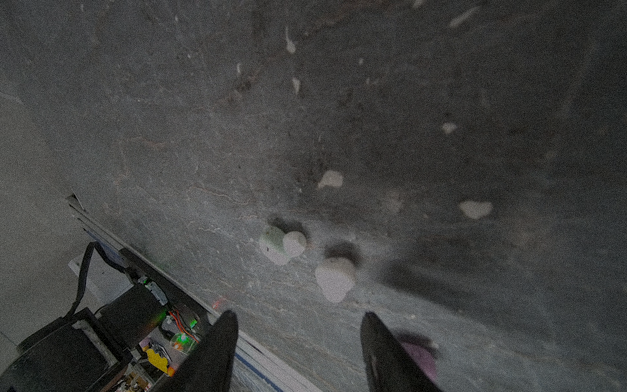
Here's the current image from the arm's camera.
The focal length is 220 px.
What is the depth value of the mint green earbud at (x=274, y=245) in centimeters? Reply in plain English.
It's roughly 11.7 cm from the lens.
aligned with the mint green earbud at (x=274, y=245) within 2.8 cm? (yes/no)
Yes
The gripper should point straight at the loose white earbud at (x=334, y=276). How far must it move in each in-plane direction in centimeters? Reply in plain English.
1.8 cm to the right and 0.7 cm up in the gripper frame.
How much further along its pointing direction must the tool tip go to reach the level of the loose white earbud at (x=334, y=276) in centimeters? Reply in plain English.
About 1.7 cm, forward only.
